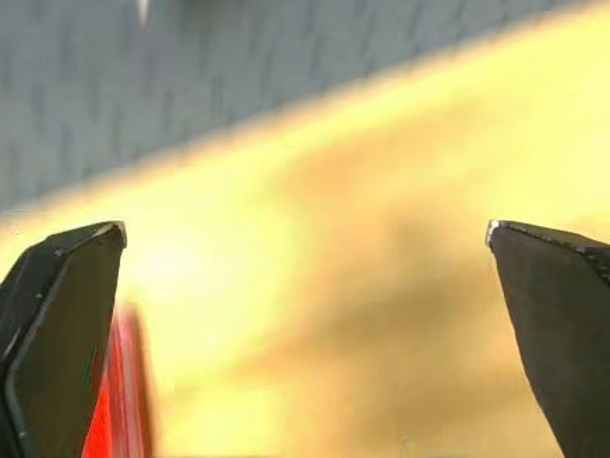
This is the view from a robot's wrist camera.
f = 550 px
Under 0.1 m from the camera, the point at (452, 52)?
no

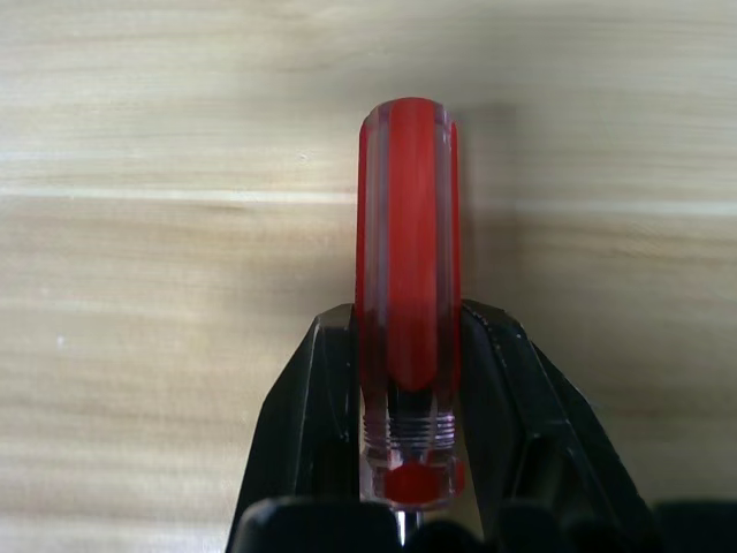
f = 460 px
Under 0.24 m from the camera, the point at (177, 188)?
yes

